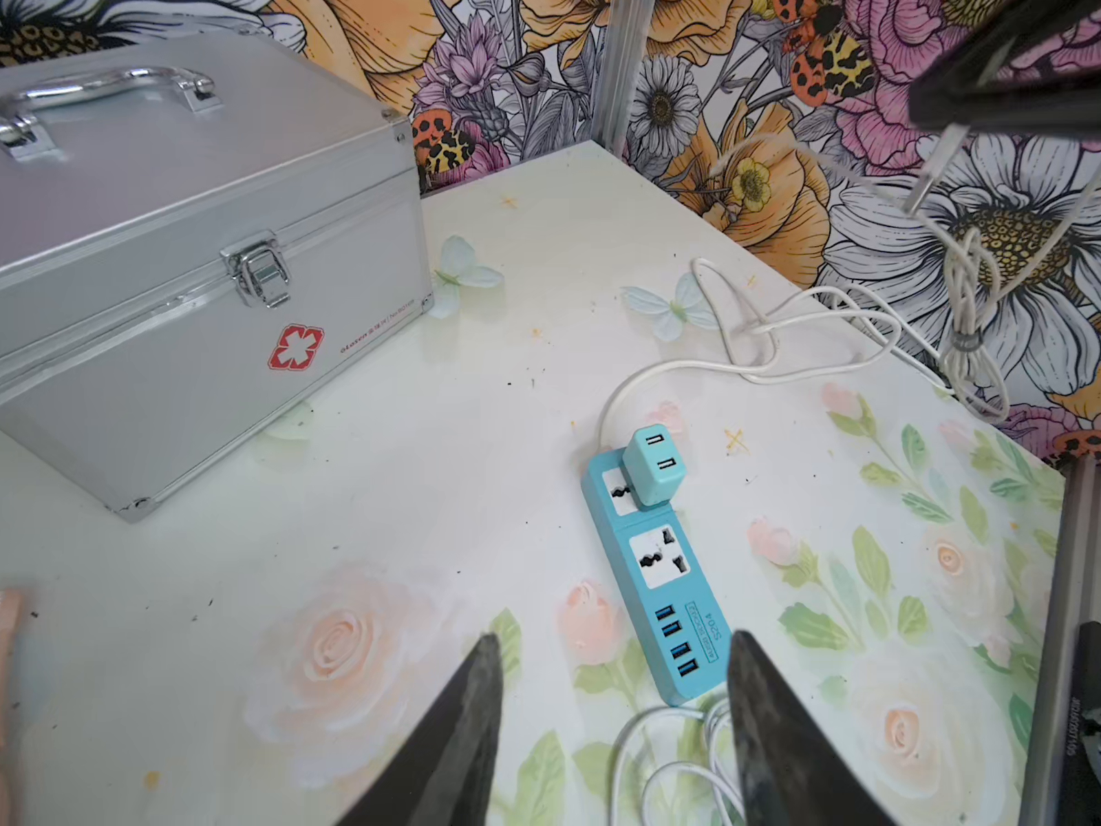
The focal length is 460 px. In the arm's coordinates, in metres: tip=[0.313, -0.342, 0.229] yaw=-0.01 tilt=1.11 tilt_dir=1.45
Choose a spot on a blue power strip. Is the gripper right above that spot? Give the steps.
Blue power strip: at (673, 609)
Spot straight below the gripper: (536, 728)
Error right in the image ≈ 0.080 m
Error up in the image ≈ 0.060 m
Image right, in the arm's axes = (cos(yaw), sin(yaw)) = (cos(-0.01), sin(-0.01)) = (1.000, -0.010)
Image up, in the arm's axes = (-sin(yaw), cos(yaw)) = (0.010, 1.000)
Move = error right × image right + error up × image up = 0.080 × (1.000, -0.010) + 0.060 × (0.010, 1.000) = (0.081, 0.059) m
Goal = tip + move = (0.313, -0.342) + (0.081, 0.059) = (0.394, -0.283) m
Distance to move = √(0.081² + 0.059²) = 0.100 m
Lined up (within 0.02 m)? 0.100 ≥ 0.02, so no
